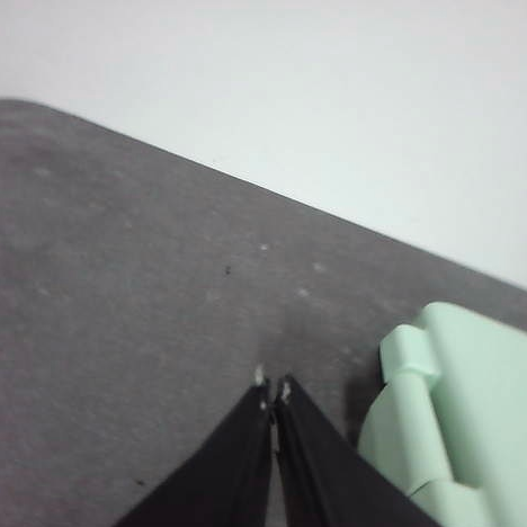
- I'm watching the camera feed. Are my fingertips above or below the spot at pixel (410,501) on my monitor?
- Above.
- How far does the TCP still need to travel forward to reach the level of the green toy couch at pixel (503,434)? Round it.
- Around 0.09 m.
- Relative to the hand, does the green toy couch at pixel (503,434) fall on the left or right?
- Right.
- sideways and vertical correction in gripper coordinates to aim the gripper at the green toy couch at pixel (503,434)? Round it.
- 0.11 m right, 0.09 m down.
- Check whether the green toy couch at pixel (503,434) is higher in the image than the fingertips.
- No.
